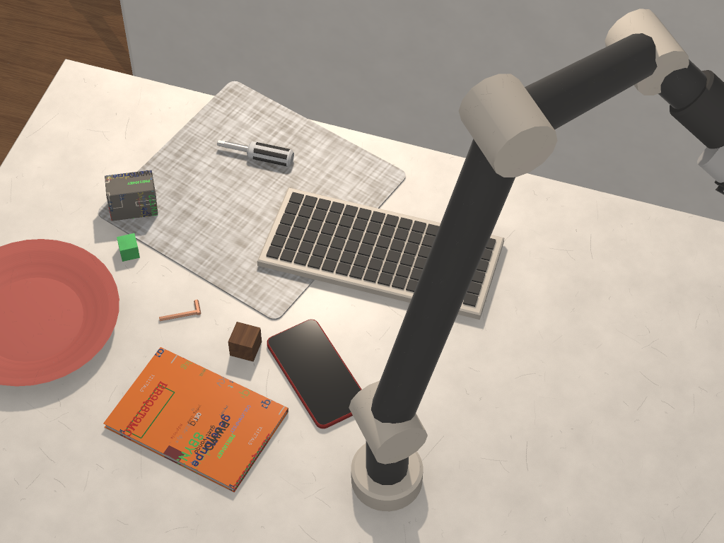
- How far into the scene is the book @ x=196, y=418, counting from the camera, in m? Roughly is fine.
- 1.9m.
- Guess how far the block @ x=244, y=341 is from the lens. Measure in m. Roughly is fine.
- 2.0m.
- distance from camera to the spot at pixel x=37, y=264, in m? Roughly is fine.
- 2.1m.
